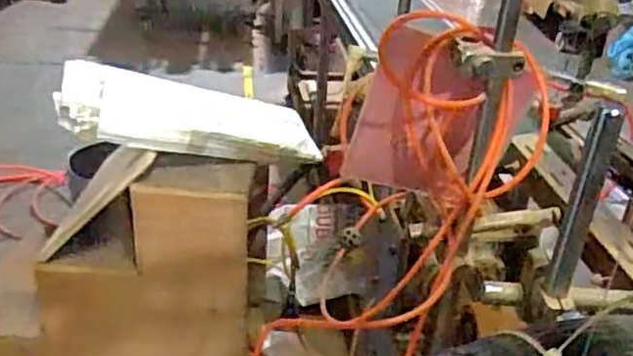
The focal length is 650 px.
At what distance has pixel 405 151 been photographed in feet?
3.211

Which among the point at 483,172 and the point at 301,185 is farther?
the point at 301,185

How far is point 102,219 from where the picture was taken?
1561 millimetres

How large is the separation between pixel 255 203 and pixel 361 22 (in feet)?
4.160

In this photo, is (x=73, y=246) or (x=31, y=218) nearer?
(x=73, y=246)

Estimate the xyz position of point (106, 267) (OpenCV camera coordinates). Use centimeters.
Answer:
(-48.9, 21.0, 157.9)

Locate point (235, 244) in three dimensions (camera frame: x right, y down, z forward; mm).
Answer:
(-183, 153, 1513)

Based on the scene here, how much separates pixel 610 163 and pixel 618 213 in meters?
0.096

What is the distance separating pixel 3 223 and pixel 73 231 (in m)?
1.070

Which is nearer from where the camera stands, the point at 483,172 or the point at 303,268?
the point at 483,172

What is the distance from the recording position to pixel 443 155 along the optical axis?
965mm

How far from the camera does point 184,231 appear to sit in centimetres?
149.8

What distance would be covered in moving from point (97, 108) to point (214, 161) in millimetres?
274

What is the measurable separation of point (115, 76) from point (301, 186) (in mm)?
492

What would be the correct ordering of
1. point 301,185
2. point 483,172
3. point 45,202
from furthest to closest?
point 45,202 → point 301,185 → point 483,172

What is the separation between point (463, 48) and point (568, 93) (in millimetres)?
814

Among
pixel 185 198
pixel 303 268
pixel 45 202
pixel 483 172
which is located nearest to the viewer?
pixel 483 172

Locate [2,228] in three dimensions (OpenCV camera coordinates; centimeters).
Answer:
(-113.6, 18.5, 249.6)

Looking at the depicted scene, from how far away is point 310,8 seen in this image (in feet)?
9.345

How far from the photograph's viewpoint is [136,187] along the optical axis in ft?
4.840

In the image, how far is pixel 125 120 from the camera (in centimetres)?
141.5

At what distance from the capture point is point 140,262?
155.7 cm

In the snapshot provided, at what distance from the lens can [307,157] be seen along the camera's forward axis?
62.78 inches
